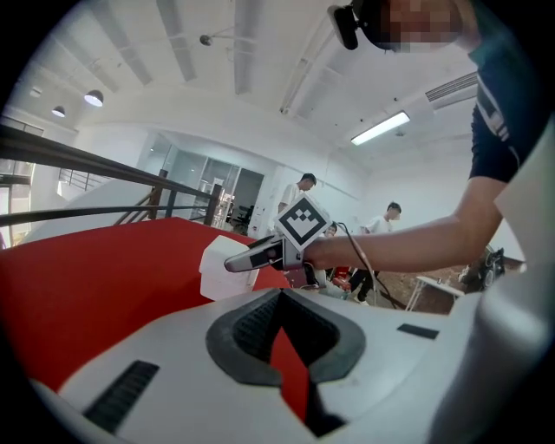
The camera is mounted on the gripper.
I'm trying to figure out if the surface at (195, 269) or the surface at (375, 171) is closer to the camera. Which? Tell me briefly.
The surface at (195, 269), I think.
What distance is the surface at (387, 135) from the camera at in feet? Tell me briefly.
Estimated at 6.5ft.
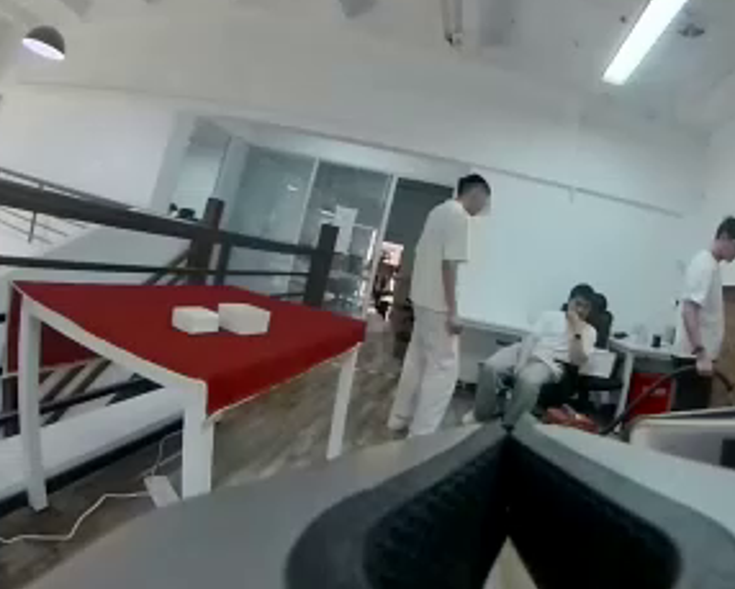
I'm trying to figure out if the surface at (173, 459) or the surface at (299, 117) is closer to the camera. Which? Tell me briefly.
The surface at (173, 459), I think.
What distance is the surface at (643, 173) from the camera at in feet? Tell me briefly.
Estimated at 9.8ft.
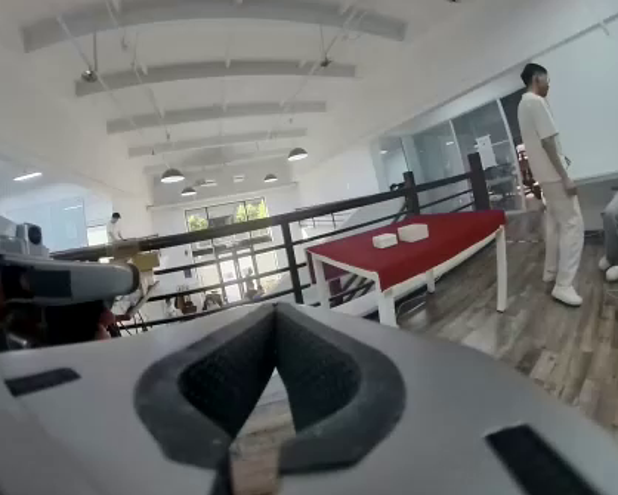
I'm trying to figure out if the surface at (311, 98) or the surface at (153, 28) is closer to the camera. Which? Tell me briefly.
The surface at (153, 28), I think.
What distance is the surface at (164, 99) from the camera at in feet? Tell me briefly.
Estimated at 11.0ft.
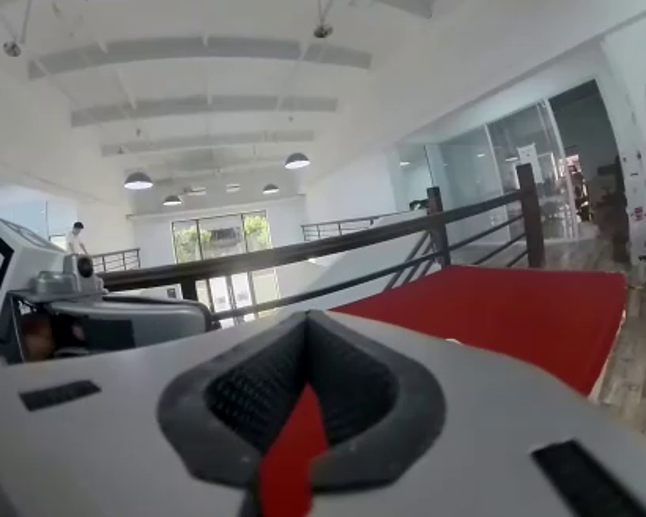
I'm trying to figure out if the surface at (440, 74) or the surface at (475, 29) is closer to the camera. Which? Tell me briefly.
The surface at (475, 29), I think.
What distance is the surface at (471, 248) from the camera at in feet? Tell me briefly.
Estimated at 14.9ft.
